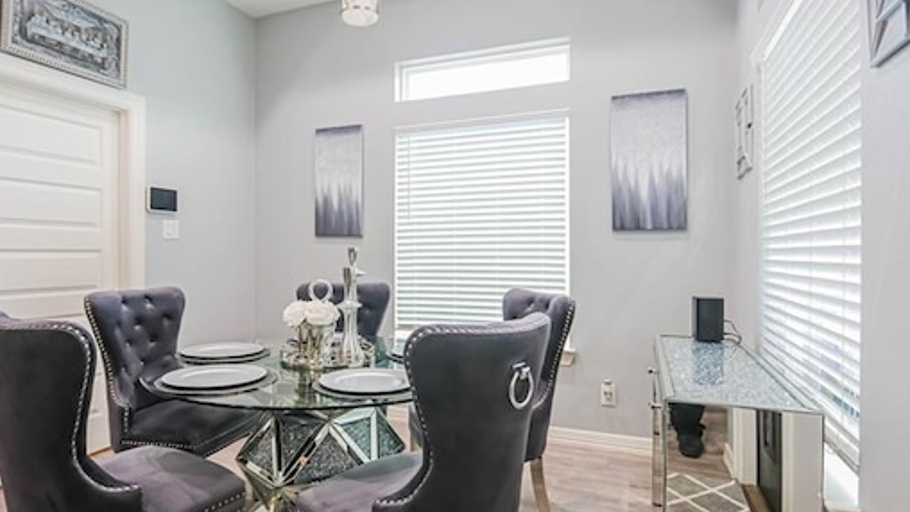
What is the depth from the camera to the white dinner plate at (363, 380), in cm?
170.4
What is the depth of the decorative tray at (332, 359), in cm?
204.1
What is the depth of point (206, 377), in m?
1.74
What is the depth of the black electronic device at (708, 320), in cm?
259.8
